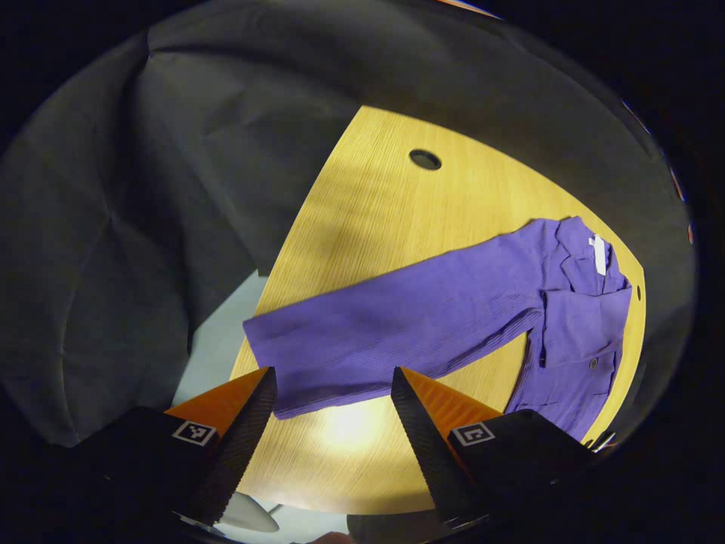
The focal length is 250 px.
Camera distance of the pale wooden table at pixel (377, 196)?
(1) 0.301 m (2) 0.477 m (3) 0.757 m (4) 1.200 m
1

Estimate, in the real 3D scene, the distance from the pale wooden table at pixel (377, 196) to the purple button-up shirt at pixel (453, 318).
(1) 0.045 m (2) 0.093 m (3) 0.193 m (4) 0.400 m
3

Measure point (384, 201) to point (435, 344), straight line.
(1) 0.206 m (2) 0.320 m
1

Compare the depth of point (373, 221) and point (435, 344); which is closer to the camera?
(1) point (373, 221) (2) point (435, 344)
2

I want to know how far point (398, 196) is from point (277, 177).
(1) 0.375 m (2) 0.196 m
1

